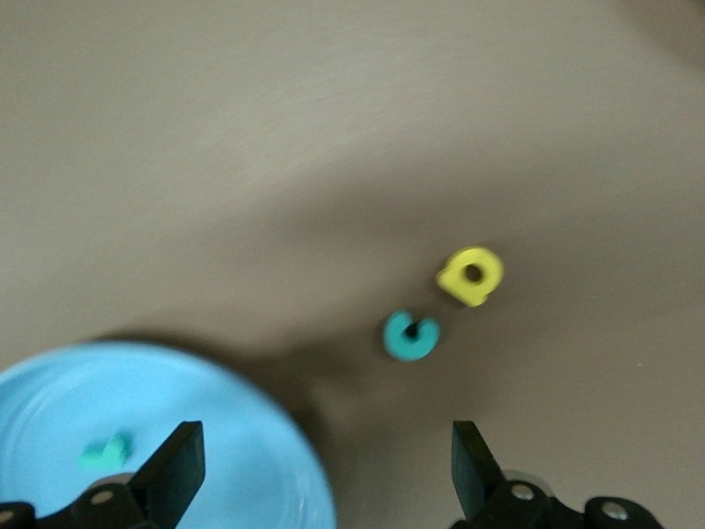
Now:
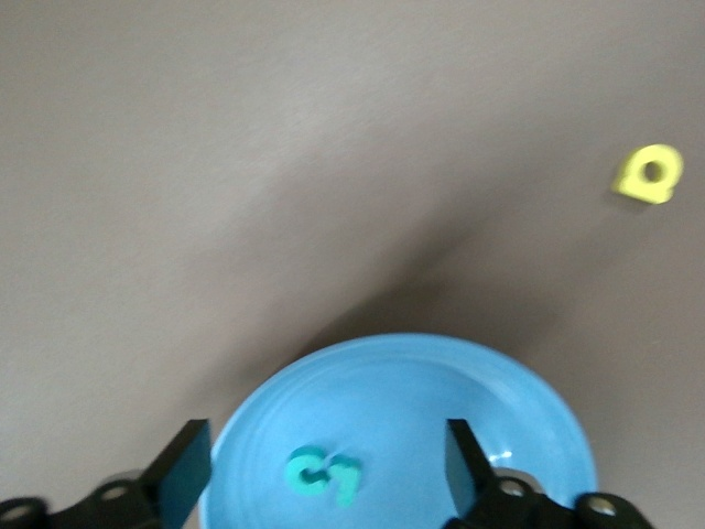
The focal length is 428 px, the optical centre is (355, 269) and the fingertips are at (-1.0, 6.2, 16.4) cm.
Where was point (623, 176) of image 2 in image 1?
[446, 269]
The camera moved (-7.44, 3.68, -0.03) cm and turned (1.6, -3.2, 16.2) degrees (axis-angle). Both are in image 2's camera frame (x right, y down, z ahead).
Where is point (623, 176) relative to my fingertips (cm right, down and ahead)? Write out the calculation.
Match in image 1: (446, 269)
Lens distortion: small
With the camera's turn undone = (446, 269) rotated by (-1.6, 3.2, -16.2) degrees = (469, 252)
Disparity in x = 469 - 623 = -154 px
Pixels from centre = 469 - 355 = 114 px
Depth = (focal length * move right - pixels from centre * move ahead) / disparity = (428 * (-7.44) - 114 * (-0.03)) / (-154) = (-3184.32 - (-3.42)) / (-154) = -3180.9 / (-154) = 20.7 cm
Right of the camera = (x - centre x) * depth / focal length = (623 - 355) * 20.7 / 428 = 13.0 cm
Down from the camera = (y - centre y) * depth / focal length = (176 - 269) * 20.7 / 428 = -4.5 cm
From the fingertips = (right, down, depth) - fingertips = (13.0, -4.5, 20.7) - (-1.0, 6.2, 16.4) = (14.0, -10.7, 4.3) cm
Between the fingers? no
